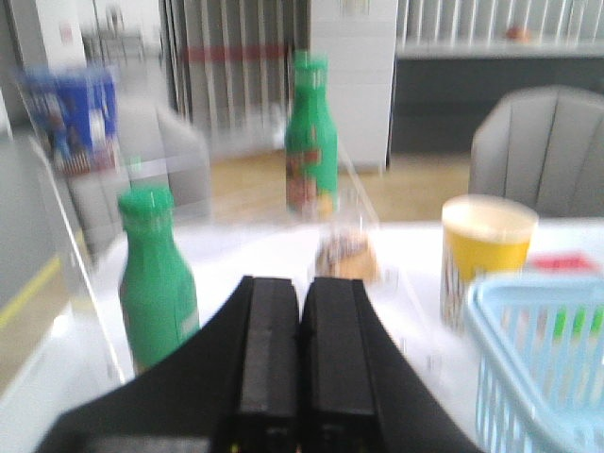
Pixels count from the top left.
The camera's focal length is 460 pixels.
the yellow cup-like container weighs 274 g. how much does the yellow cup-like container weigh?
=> 274 g
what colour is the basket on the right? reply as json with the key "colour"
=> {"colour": "light blue"}
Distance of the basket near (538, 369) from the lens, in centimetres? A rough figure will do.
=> 50 cm
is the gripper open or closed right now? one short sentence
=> the gripper looks closed, with its dark fingers together.
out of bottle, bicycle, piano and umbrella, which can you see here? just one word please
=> bottle
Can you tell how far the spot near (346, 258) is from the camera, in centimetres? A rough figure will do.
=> 55 cm
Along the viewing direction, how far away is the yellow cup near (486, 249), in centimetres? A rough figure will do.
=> 59 cm
